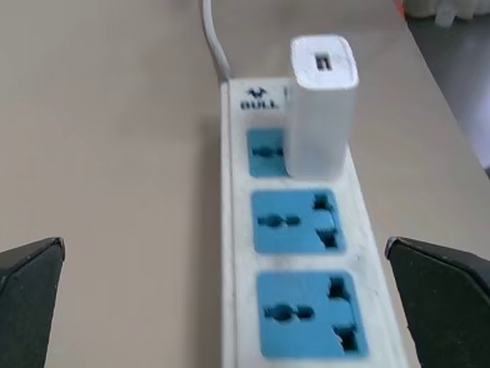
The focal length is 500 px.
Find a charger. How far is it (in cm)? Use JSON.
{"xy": [323, 105], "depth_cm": 18.1}
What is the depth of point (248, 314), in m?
0.169
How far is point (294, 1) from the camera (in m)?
0.389
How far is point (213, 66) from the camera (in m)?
0.335
